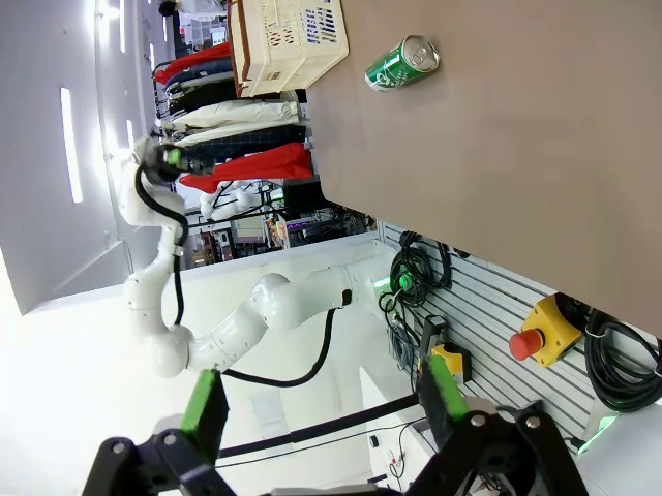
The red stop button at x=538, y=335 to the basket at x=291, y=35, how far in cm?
66.4
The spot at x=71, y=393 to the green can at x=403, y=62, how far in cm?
240.3
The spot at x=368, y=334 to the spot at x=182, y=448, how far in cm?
205.8
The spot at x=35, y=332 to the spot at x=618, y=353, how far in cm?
251.6
